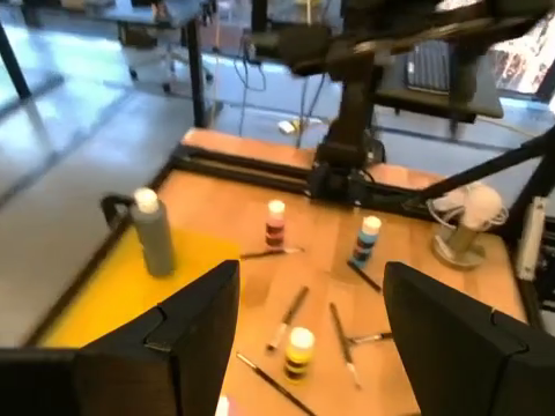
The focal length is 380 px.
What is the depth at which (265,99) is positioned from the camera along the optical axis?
9.794 feet

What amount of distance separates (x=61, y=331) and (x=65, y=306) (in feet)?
0.128

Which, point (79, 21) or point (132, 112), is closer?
point (132, 112)

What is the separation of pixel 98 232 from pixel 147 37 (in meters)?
2.199

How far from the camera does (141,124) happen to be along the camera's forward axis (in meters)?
2.617

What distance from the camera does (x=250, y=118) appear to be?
275.7 cm

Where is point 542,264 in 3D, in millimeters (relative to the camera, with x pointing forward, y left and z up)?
(781, -558, -118)

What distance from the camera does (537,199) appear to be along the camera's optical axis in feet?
2.241

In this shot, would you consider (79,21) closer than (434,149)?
No

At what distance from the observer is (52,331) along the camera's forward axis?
0.539m

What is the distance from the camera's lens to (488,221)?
64.7 cm

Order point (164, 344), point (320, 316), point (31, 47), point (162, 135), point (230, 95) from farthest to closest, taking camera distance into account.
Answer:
point (31, 47) → point (230, 95) → point (162, 135) → point (320, 316) → point (164, 344)

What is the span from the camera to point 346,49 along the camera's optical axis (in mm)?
298

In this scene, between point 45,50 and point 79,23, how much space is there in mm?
476

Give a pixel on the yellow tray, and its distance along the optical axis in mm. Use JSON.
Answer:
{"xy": [123, 303], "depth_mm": 585}

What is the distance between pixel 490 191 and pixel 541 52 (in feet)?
11.074

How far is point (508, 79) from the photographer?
131.86 inches

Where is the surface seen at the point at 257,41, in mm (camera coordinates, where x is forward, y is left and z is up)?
(1116, 61, 497)
